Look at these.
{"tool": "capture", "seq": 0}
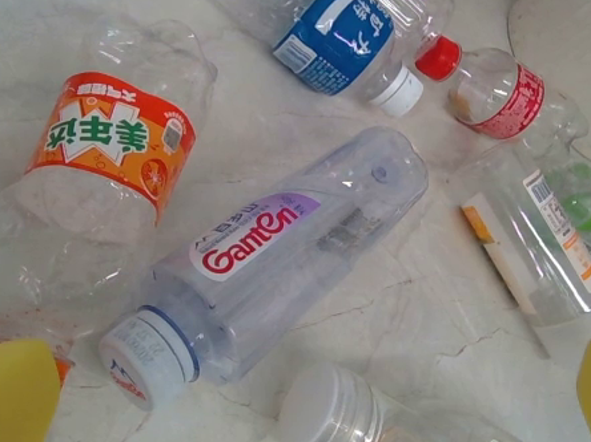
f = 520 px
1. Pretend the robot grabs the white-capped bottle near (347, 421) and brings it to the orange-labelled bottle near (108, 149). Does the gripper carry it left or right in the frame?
left
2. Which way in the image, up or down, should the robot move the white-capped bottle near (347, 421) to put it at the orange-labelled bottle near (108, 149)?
up
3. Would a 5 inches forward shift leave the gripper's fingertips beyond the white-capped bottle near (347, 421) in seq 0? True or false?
true
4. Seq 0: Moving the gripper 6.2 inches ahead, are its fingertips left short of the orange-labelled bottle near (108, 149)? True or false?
false
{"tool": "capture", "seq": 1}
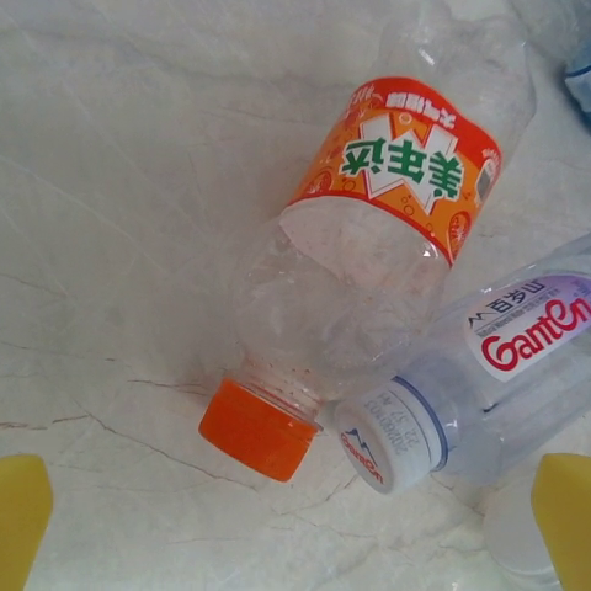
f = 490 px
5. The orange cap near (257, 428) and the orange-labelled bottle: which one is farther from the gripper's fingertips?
the orange-labelled bottle
